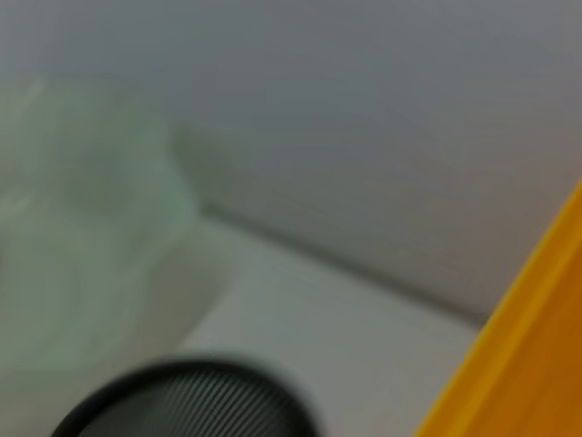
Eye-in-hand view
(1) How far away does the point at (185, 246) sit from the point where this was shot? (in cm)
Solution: about 49.2 cm
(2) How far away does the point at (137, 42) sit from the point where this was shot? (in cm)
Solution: about 44.3 cm
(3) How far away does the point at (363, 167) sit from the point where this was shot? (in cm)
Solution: about 41.6 cm
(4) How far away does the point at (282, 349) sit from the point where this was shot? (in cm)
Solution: about 43.6 cm
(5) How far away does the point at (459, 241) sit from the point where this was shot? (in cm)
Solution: about 41.0 cm
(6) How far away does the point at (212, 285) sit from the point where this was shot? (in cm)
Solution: about 47.0 cm
